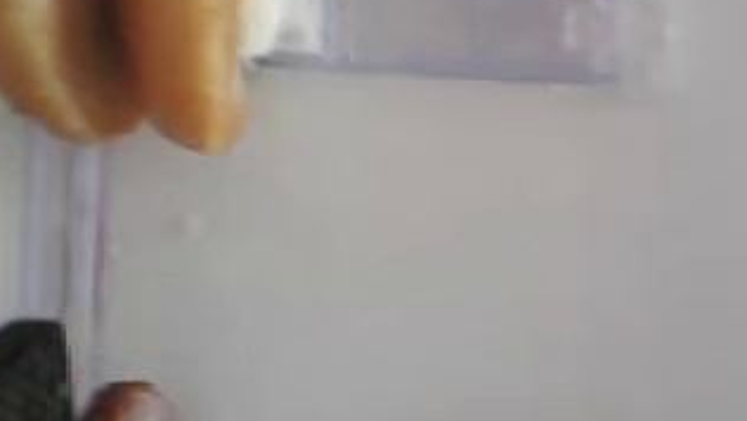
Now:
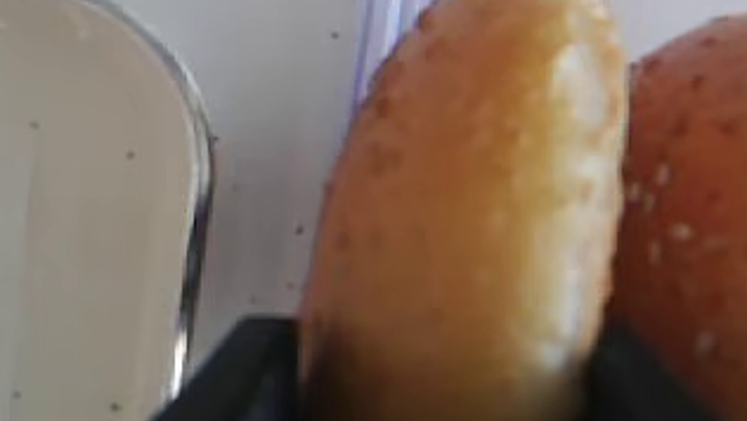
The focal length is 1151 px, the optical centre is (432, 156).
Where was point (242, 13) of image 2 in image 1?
out of view
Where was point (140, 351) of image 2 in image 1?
out of view
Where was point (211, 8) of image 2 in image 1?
out of view
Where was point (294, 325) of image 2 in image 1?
on the gripper
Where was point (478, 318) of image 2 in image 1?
out of view
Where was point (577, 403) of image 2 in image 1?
on the gripper
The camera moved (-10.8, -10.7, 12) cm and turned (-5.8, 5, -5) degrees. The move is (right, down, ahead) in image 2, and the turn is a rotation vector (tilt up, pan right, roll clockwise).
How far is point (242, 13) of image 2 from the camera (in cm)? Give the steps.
In image 1: out of view, so can't triangulate
Depth ≈ 19.4 cm
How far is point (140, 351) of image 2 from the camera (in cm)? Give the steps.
In image 1: out of view, so can't triangulate
Depth ≈ 19.7 cm
